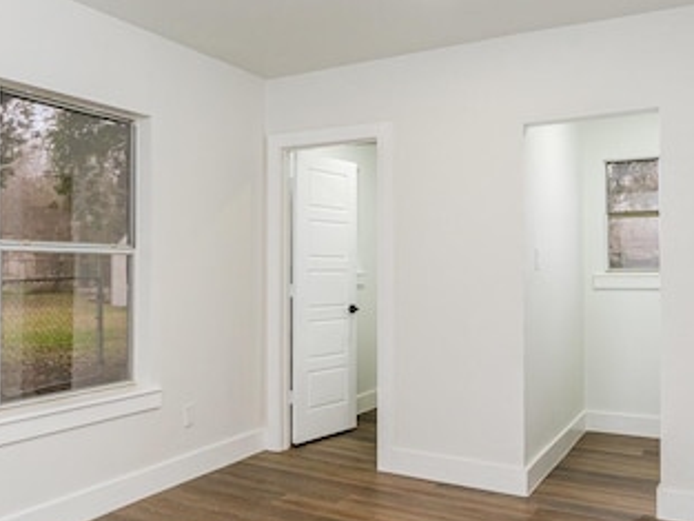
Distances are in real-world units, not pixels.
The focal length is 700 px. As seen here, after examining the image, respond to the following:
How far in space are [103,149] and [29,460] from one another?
165 cm

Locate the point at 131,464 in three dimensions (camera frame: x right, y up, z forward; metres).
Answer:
(-1.16, -1.10, 3.69)

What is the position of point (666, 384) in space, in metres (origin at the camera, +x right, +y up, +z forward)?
(1.60, -0.63, 3.64)

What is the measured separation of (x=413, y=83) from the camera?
14.1 feet

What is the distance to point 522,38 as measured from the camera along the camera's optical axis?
3.98m

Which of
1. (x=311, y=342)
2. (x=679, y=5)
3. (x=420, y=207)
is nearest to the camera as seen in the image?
(x=679, y=5)

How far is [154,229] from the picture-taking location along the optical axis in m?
3.88

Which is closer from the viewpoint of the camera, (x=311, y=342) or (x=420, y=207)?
(x=420, y=207)

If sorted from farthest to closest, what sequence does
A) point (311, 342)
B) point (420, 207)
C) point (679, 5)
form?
1. point (311, 342)
2. point (420, 207)
3. point (679, 5)

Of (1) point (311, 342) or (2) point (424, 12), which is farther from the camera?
(1) point (311, 342)

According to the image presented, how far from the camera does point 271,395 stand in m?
4.77

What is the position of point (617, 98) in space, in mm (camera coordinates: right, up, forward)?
(1389, 834, 3757)

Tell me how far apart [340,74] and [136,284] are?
1.87m

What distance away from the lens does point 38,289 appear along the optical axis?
133 inches

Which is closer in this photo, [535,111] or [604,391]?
[535,111]

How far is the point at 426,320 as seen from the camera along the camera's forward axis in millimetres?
4230

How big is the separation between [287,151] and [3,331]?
229cm

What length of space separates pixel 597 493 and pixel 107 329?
9.39 feet

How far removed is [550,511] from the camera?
367 centimetres

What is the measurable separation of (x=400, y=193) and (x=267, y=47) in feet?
3.84

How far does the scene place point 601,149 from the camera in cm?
544

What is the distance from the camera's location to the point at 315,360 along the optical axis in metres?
5.08

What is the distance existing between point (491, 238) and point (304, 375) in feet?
5.66
